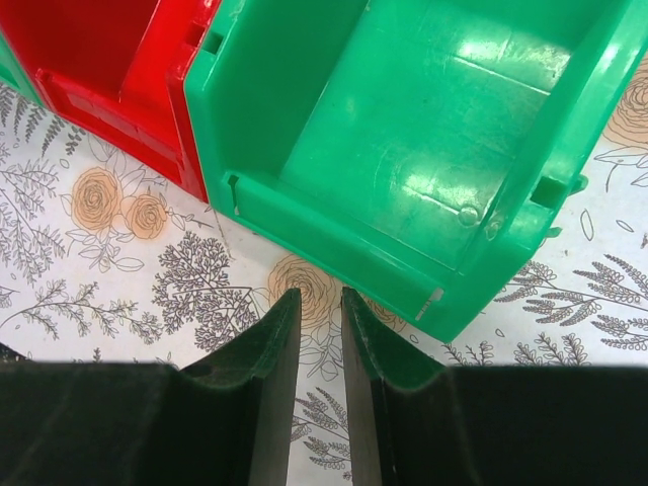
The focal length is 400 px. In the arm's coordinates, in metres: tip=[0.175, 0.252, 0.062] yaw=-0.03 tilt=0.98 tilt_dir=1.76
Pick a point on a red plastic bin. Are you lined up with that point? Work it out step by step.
Red plastic bin: pixel (106, 61)
Spot straight below the gripper: (352, 293)
Error right in the picture ≈ -0.135 m
Error up in the picture ≈ 0.128 m
Picture right, in the arm's axes = (cos(yaw), sin(yaw)) = (cos(-0.03), sin(-0.03)) = (1.000, -0.030)
Picture up, in the arm's axes = (-sin(yaw), cos(yaw)) = (0.030, 1.000)
Move = error right × picture right + error up × picture up = -0.135 × (1.000, -0.030) + 0.128 × (0.030, 1.000) = (-0.131, 0.132) m
Goal = tip + move = (0.175, 0.252) + (-0.131, 0.132) = (0.044, 0.384) m
Distance to move = √((-0.131)² + 0.132²) = 0.186 m
Lined up (within 0.02 m)? 0.186 ≥ 0.02, so no
